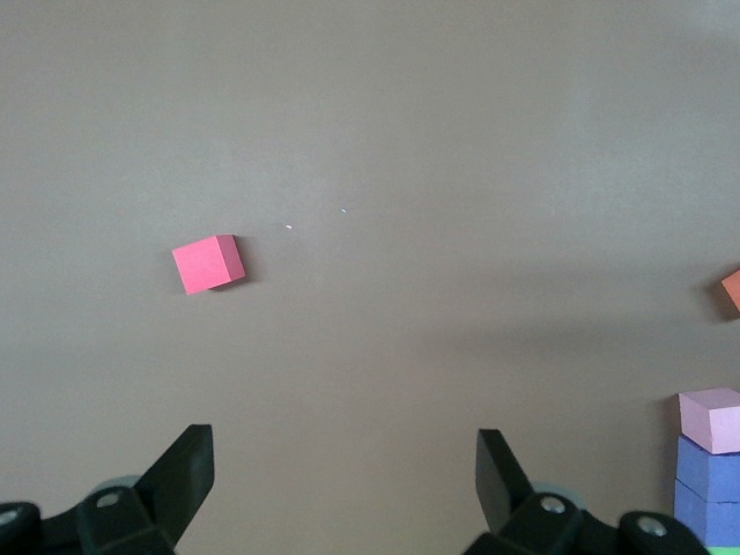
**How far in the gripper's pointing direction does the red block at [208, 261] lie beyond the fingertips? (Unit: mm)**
approx. 399 millimeters

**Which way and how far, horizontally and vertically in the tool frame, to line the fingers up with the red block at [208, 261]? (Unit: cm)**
left 19.6 centimeters, then up 5.3 centimeters

